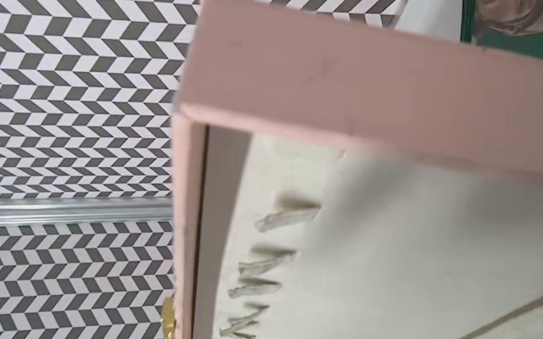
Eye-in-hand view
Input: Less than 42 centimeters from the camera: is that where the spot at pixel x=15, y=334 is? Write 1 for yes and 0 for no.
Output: 0
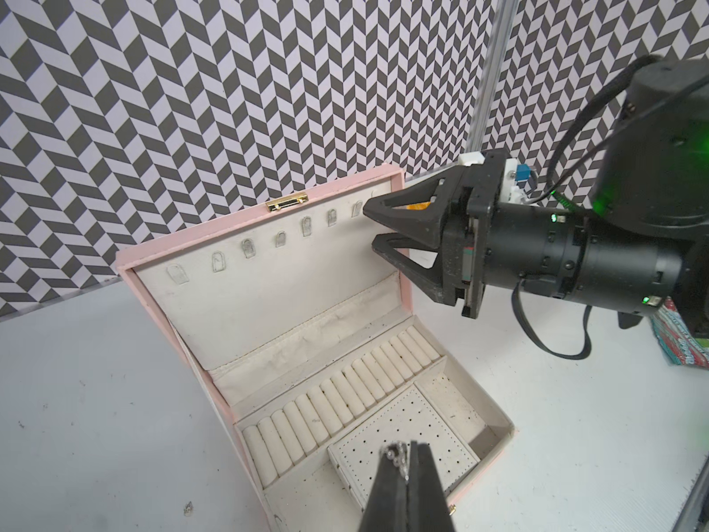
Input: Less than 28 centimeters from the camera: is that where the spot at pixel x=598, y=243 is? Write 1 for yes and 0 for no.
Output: 1
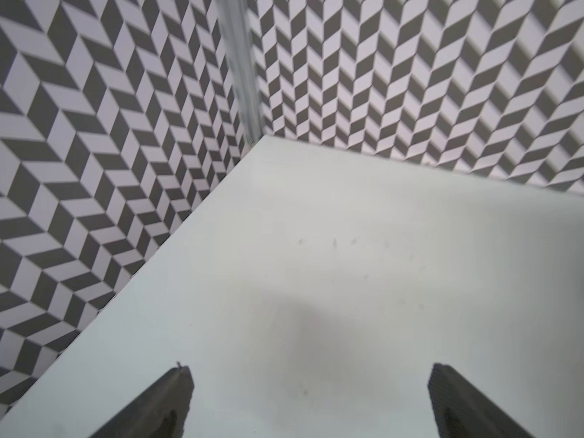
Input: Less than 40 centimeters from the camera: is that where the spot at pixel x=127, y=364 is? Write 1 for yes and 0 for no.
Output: 1
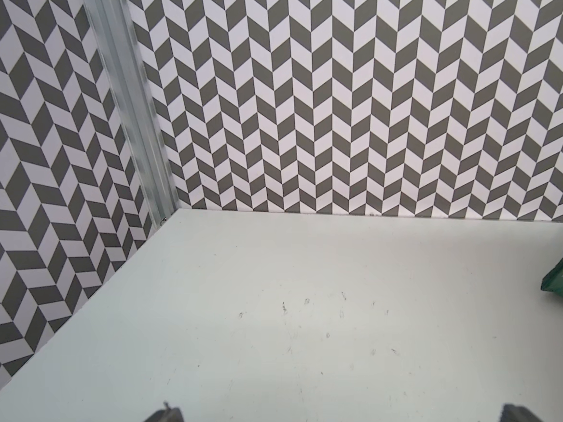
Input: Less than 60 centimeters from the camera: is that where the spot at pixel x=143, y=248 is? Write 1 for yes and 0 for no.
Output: 1
